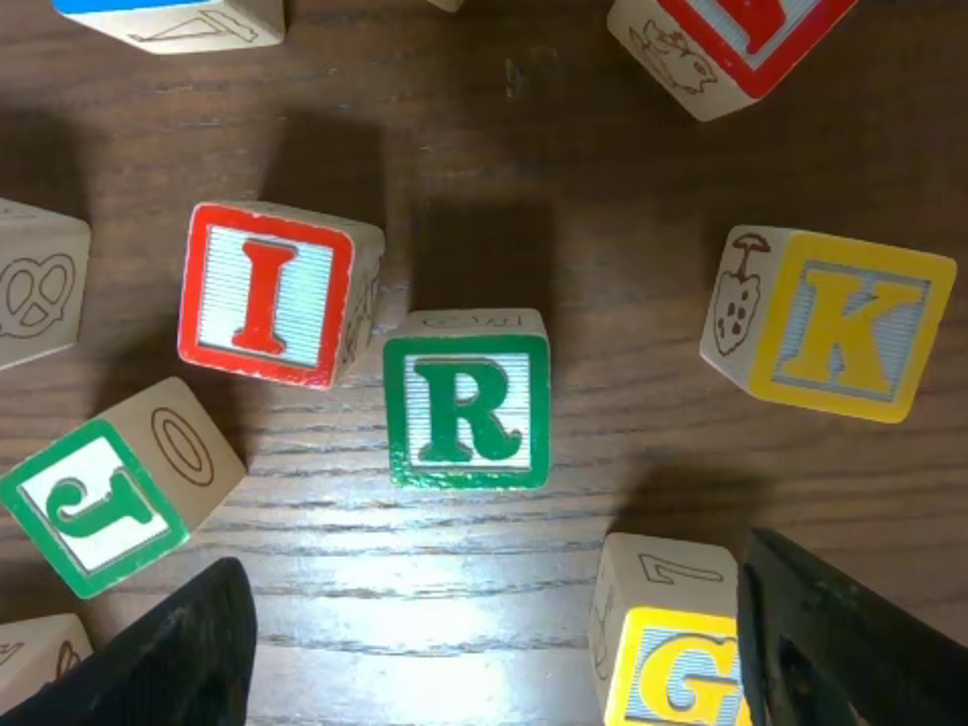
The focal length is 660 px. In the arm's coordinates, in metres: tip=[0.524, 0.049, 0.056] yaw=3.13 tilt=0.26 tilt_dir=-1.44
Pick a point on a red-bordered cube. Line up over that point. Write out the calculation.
Red-bordered cube: at (285, 263)
Going straight down, the gripper lands at: (487, 462)
Gap right in the image ≈ -0.035 m
Gap up in the image ≈ 0.047 m
Image right, in the arm's axes = (cos(yaw), sin(yaw)) = (cos(3.13), sin(3.13)) = (-1.000, 0.012)
Image up, in the arm's axes = (-sin(yaw), cos(yaw)) = (-0.012, -1.000)
Move = gap right × image right + gap up × image up = -0.035 × (-1.000, 0.012) + 0.047 × (-0.012, -1.000) = (0.034, -0.047) m
New position = tip + move = (0.524, 0.049) + (0.034, -0.047) = (0.558, 0.002) m
Distance to move = √(0.034² + (-0.047)²) = 0.058 m
Lined up to begin with (within 0.02 m)? 0.058 ≥ 0.02, so no
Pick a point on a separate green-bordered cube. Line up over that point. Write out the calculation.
Separate green-bordered cube: at (91, 511)
Going straight down, the gripper lands at: (487, 462)
Gap right in the image ≈ -0.077 m
Gap up in the image ≈ -0.002 m
Image right, in the arm's axes = (cos(yaw), sin(yaw)) = (cos(3.13), sin(3.13)) = (-1.000, 0.012)
Image up, in the arm's axes = (-sin(yaw), cos(yaw)) = (-0.012, -1.000)
Move = gap right × image right + gap up × image up = -0.077 × (-1.000, 0.012) + (-0.002) × (-0.012, -1.000) = (0.077, 0.001) m
New position = tip + move = (0.524, 0.049) + (0.077, 0.001) = (0.601, 0.050) m
Distance to move = √(0.077² + 0.001²) = 0.077 m
Lined up to begin with (within 0.02 m)? 0.077 ≥ 0.02, so no
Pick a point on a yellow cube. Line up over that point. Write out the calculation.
Yellow cube: at (827, 311)
Going straight down, the gripper lands at: (487, 462)
Gap right in the image ≈ 0.060 m
Gap up in the image ≈ 0.040 m
Image right, in the arm's axes = (cos(yaw), sin(yaw)) = (cos(3.13), sin(3.13)) = (-1.000, 0.012)
Image up, in the arm's axes = (-sin(yaw), cos(yaw)) = (-0.012, -1.000)
Move = gap right × image right + gap up × image up = 0.060 × (-1.000, 0.012) + 0.040 × (-0.012, -1.000) = (-0.060, -0.039) m
New position = tip + move = (0.524, 0.049) + (-0.060, -0.039) = (0.464, 0.010) m
Distance to move = √((-0.060)² + (-0.039)²) = 0.072 m
Lined up to begin with (within 0.02 m)? 0.072 ≥ 0.02, so no
